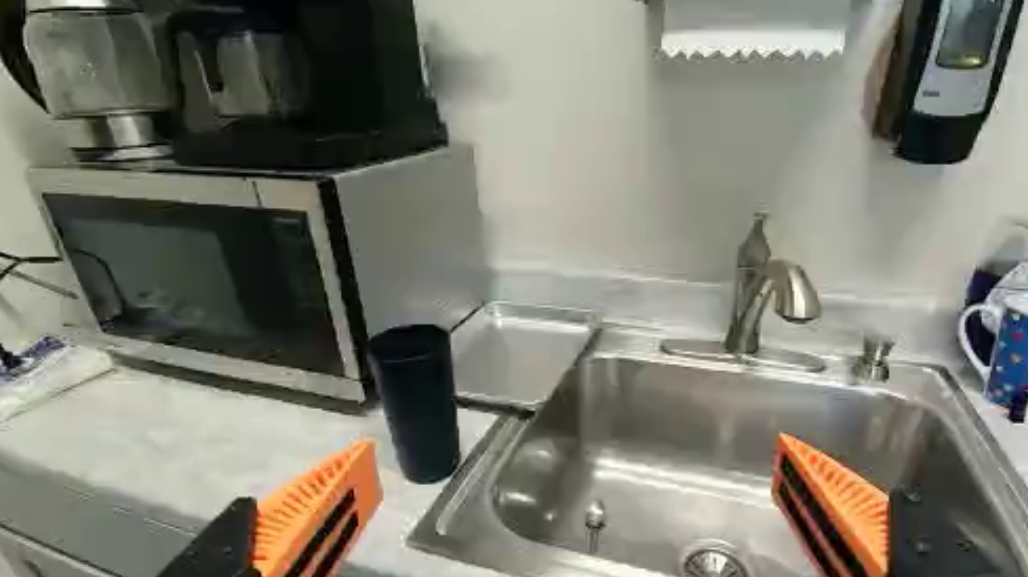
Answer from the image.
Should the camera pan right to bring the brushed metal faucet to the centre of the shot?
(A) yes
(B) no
A
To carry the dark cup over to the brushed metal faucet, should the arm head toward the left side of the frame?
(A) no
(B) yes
A
